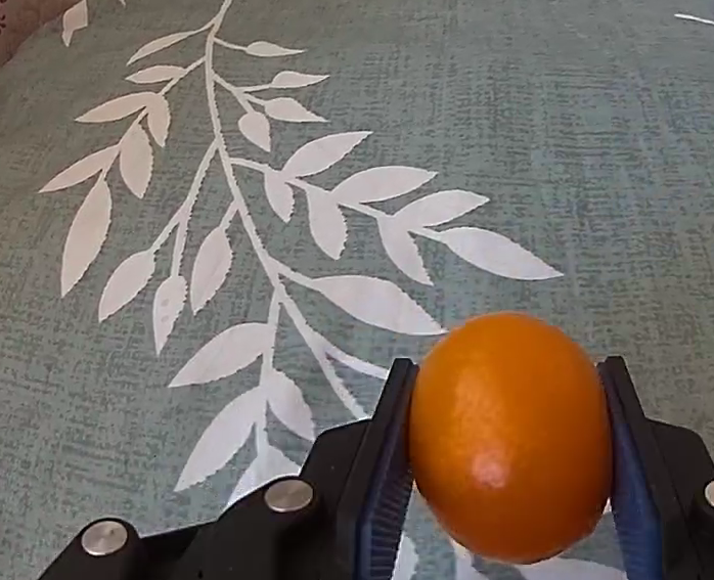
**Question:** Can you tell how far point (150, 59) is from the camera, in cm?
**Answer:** Somewhere near 30.4 cm.

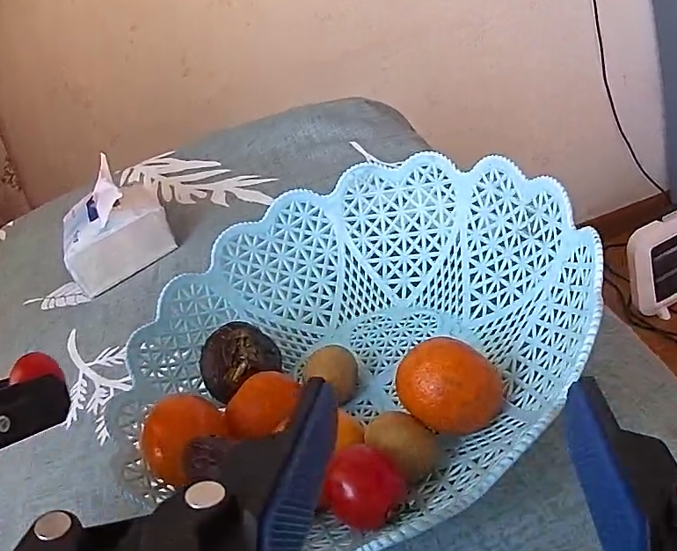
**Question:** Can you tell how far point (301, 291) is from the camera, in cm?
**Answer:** Somewhere near 29.6 cm.

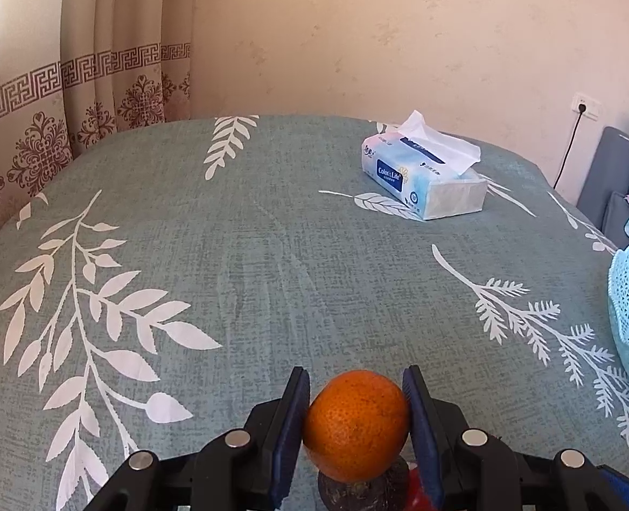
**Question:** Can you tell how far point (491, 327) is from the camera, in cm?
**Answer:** Somewhere near 21.1 cm.

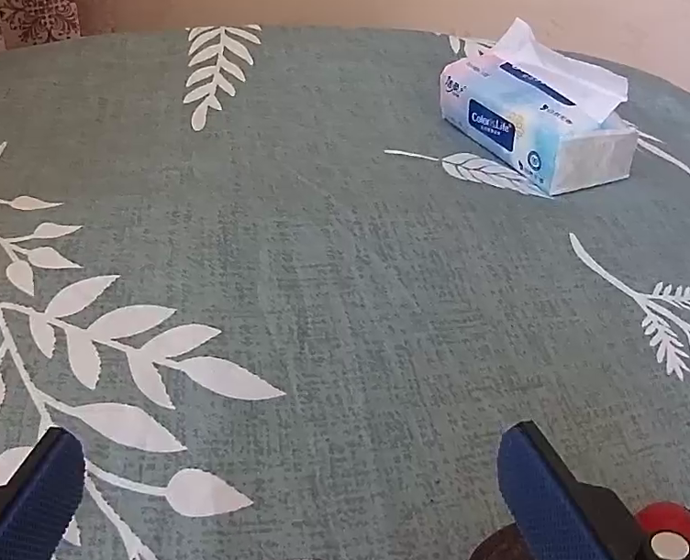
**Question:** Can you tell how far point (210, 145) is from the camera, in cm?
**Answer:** Somewhere near 35.1 cm.

